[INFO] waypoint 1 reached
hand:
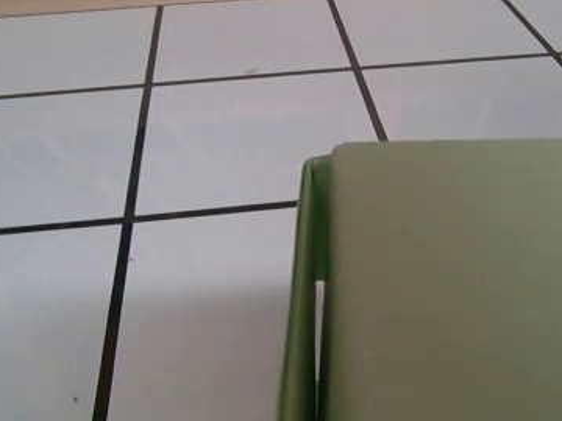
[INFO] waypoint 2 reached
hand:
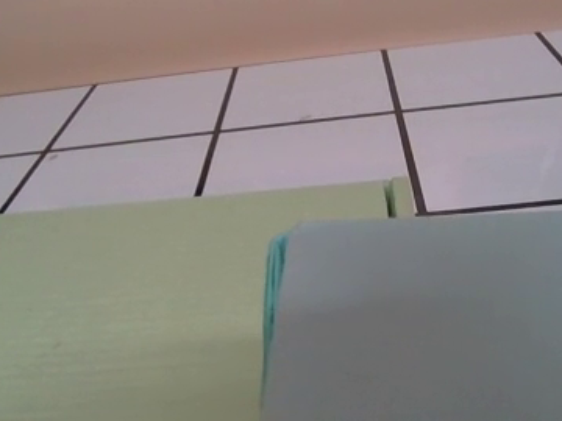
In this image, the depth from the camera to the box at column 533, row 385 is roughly 5 cm.
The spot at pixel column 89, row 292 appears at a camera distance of 17 cm.
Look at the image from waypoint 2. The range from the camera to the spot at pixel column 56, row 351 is 16 cm.
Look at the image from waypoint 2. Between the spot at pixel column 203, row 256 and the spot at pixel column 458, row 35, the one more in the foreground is the spot at pixel column 203, row 256.
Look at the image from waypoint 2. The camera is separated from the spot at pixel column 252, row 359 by 14 cm.
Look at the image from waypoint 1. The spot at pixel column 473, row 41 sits 32 cm from the camera.
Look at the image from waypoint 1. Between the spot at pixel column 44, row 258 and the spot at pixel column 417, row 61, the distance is 20 cm.
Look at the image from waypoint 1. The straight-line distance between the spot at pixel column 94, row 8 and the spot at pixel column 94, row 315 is 25 cm.
